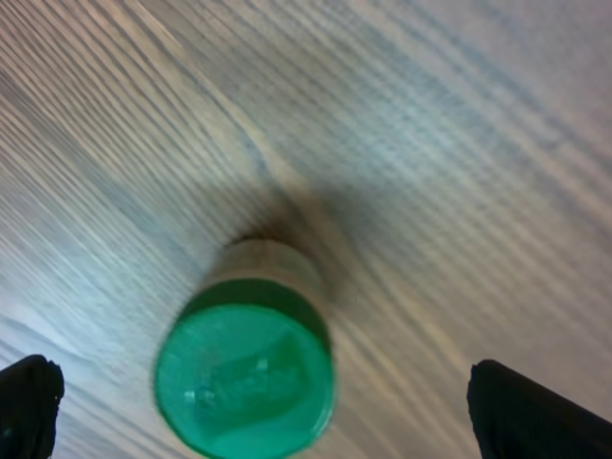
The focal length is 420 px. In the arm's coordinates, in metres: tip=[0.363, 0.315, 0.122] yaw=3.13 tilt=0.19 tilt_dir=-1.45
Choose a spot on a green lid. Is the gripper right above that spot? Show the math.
Green lid: at (245, 375)
Where the gripper would land: (275, 305)
Offset right in the picture ≈ -0.009 m
Offset up in the picture ≈ -0.022 m
Picture right, in the arm's axes = (cos(yaw), sin(yaw)) = (cos(3.13), sin(3.13)) = (-1.000, 0.012)
Picture up, in the arm's axes = (-sin(yaw), cos(yaw)) = (-0.012, -1.000)
Move = offset right × picture right + offset up × picture up = -0.009 × (-1.000, 0.012) + (-0.022) × (-0.012, -1.000) = (0.009, 0.022) m
Target = tip + move = (0.363, 0.315) + (0.009, 0.022) = (0.372, 0.337) m
Distance to move = √(0.009² + 0.022²) = 0.024 m
Lined up (within 0.02 m)? 0.024 ≥ 0.02, so no
